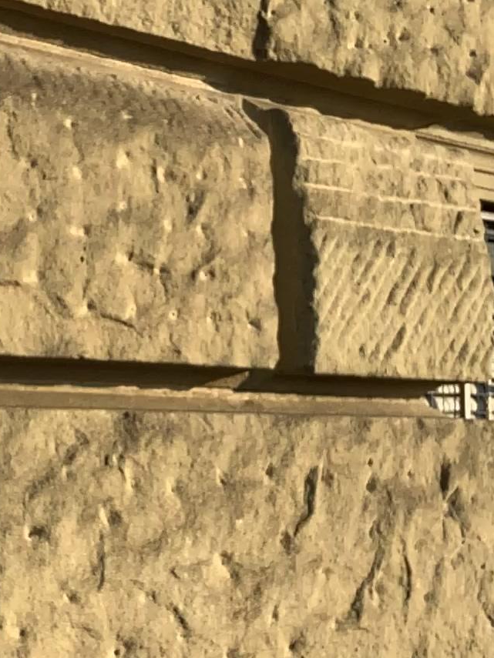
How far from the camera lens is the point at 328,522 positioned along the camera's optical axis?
1.96 m

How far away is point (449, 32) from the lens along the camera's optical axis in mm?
2407

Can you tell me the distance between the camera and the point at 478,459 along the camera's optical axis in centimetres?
223

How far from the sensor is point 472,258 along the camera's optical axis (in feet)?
7.51

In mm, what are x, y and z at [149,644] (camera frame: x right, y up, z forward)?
(-135, -438, 1708)

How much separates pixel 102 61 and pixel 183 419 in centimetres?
54

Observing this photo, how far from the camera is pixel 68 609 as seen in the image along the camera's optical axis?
1620 mm

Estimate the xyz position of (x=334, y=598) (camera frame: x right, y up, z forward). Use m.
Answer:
(0.14, -0.42, 1.96)

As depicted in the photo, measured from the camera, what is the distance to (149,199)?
1.77 meters

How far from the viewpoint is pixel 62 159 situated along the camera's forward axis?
167 cm

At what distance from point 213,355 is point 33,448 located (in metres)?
0.34

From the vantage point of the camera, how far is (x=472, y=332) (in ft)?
7.40

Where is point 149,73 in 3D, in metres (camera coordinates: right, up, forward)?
(-0.15, 0.38, 1.85)

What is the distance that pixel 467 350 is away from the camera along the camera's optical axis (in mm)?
2239
